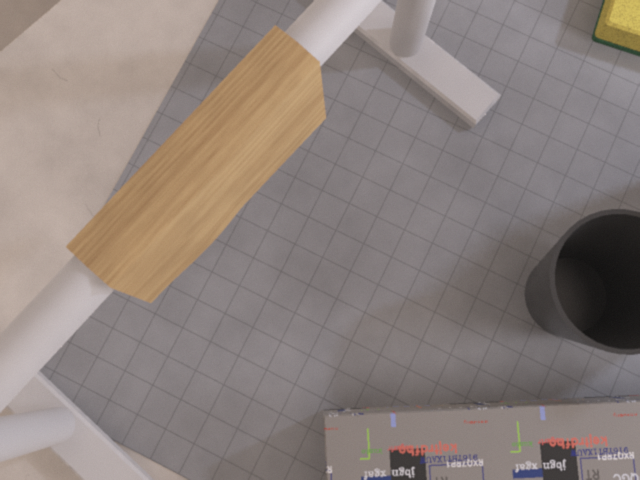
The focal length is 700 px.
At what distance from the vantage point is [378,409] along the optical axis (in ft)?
1.512

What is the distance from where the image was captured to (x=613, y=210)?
412 millimetres

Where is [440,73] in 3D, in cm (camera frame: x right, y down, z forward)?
(8.9, -12.3, 51.5)

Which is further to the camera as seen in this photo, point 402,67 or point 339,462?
point 402,67

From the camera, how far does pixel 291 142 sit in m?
0.380

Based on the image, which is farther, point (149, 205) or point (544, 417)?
point (544, 417)

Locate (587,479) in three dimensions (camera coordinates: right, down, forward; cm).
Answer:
(16.3, 14.6, 42.5)

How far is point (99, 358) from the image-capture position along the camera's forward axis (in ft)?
1.615

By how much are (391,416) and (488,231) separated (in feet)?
0.521

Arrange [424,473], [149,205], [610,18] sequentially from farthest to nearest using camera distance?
[610,18]
[424,473]
[149,205]

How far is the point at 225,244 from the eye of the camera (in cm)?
50.6

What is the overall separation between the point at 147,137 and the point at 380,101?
17.7 cm

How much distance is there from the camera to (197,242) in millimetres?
367

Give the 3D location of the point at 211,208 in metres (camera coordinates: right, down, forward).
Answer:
(-0.054, -0.016, 0.349)

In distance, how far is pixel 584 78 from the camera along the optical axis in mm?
527

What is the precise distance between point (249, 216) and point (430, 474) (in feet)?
0.712

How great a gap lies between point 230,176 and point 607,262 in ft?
0.926

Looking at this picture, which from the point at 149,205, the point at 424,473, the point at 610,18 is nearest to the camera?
the point at 149,205

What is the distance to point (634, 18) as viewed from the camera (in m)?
0.503

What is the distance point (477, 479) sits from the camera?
0.425m

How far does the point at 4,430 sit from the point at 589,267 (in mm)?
392

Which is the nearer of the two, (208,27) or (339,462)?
(339,462)

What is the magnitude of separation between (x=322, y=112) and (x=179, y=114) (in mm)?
174
